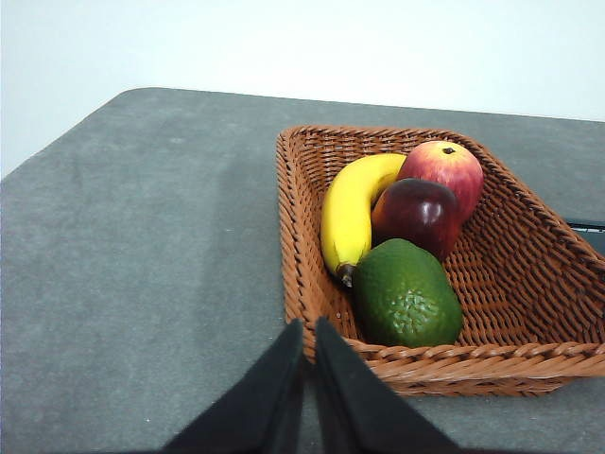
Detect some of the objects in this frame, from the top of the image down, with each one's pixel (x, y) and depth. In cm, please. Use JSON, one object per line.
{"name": "red apple", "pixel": [451, 165], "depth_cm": 33.7}
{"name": "yellow banana", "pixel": [349, 200], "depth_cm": 32.7}
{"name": "red apple", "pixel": [425, 214], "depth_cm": 29.8}
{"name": "brown wicker basket", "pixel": [530, 289], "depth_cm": 29.2}
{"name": "green avocado", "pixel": [403, 295], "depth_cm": 23.7}

